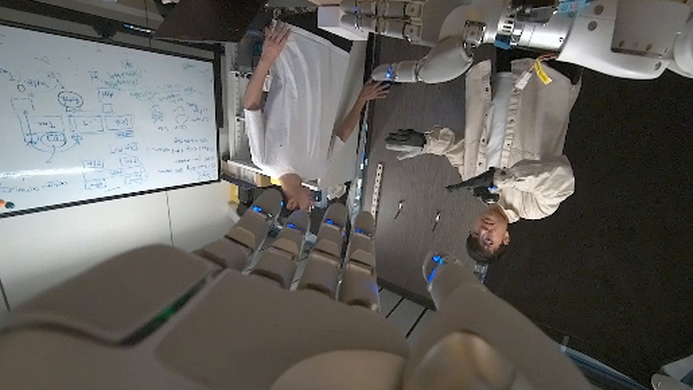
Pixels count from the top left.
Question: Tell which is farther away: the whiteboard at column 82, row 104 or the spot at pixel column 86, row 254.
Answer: Of the whiteboard at column 82, row 104 and the spot at pixel column 86, row 254, the one sitting further away is the spot at pixel column 86, row 254.

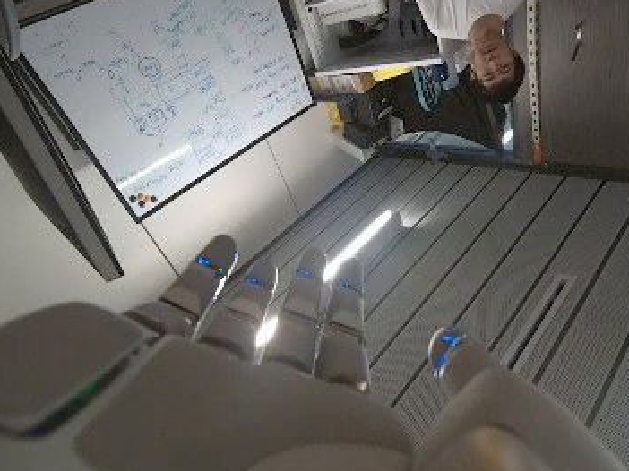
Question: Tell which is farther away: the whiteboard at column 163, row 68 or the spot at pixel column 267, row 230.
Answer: Of the whiteboard at column 163, row 68 and the spot at pixel column 267, row 230, the one sitting further away is the spot at pixel column 267, row 230.

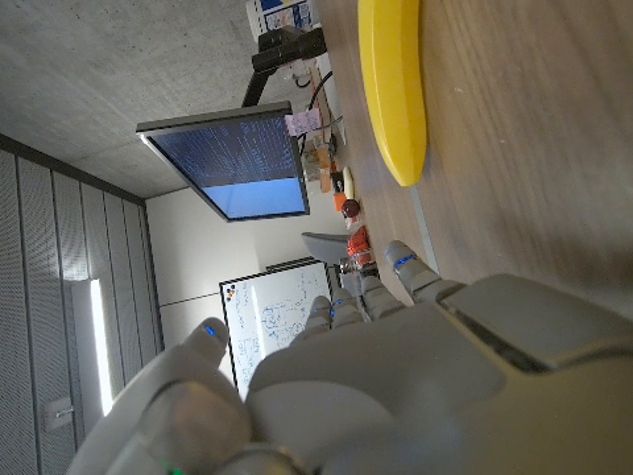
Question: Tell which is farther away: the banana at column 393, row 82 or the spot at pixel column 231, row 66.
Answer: Of the banana at column 393, row 82 and the spot at pixel column 231, row 66, the one sitting further away is the spot at pixel column 231, row 66.

